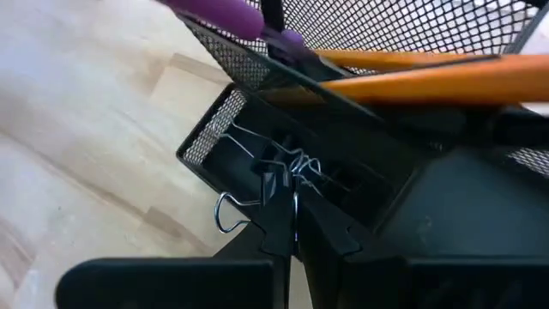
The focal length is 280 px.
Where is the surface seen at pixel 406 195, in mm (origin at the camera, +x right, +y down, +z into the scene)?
(81, 25, 168)

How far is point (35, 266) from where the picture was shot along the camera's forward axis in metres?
0.212

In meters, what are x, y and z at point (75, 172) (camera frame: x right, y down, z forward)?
(-0.159, 0.015, 0.222)

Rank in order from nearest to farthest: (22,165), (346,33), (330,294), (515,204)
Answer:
(330,294)
(515,204)
(346,33)
(22,165)

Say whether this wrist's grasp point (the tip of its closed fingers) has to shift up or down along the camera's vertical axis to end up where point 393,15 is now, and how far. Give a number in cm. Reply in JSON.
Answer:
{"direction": "up", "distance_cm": 11.4}

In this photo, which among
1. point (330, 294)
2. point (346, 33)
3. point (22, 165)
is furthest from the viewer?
point (22, 165)

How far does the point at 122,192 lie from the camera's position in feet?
0.687

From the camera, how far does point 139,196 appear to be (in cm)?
20.6

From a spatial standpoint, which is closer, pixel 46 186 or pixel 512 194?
pixel 512 194

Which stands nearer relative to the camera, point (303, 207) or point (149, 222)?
point (303, 207)

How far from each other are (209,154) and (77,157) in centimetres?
11.8

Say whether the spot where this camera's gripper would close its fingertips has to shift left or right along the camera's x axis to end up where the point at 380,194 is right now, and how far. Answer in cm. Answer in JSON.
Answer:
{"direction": "right", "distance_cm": 5.3}

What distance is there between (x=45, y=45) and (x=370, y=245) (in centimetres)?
33.2

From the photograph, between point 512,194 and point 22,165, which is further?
point 22,165

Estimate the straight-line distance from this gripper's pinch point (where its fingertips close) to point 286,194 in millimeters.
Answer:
14

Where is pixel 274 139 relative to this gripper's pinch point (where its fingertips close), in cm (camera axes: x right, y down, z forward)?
(-1.0, -2.8, 7.4)

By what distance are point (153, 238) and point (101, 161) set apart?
0.251 feet

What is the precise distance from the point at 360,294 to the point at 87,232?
8.80 inches

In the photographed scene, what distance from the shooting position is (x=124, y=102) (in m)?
0.226

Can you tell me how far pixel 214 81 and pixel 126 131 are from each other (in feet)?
0.264

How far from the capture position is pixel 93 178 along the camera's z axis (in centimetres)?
21.7

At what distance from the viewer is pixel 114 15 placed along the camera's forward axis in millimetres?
249

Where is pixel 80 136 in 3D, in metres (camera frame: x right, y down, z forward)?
(-0.159, -0.015, 0.229)

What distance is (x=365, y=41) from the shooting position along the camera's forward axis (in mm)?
195

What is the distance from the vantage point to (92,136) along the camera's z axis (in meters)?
0.226

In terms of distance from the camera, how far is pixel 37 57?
0.854 ft

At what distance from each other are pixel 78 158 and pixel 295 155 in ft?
0.584
